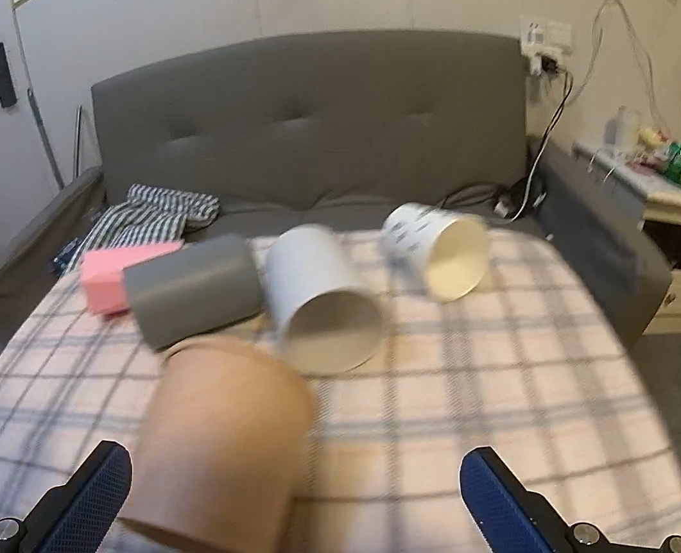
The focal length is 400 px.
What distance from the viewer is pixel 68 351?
29.5cm

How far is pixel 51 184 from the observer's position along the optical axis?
3.638 feet

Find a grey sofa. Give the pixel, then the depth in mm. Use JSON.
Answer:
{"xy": [311, 120], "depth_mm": 908}

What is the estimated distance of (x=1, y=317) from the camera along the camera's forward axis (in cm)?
62.6

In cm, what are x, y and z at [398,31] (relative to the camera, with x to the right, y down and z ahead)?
(15.1, -58.9, 81.1)

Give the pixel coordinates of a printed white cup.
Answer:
(439, 258)

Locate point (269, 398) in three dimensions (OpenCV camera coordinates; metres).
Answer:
(-0.030, 0.053, 0.163)

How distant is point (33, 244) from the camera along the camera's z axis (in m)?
0.74

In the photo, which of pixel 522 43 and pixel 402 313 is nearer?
pixel 402 313

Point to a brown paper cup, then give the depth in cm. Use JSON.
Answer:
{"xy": [224, 447], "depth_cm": 14.1}

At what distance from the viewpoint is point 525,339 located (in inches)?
11.17

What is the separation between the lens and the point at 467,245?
32.7cm

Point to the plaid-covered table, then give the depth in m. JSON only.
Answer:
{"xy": [523, 389], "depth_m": 0.243}

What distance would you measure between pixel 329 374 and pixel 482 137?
0.84 m

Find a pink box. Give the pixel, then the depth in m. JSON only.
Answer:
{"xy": [109, 277], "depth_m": 0.305}

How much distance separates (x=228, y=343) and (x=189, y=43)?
1.05m

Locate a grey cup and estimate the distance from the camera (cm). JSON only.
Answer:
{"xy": [192, 290], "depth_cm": 27.4}

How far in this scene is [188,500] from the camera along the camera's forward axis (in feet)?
0.40

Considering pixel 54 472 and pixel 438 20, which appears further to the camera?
pixel 438 20

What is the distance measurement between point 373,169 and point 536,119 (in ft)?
1.72

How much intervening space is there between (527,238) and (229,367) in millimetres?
371

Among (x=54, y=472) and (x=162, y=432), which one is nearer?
(x=162, y=432)

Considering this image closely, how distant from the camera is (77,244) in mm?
843
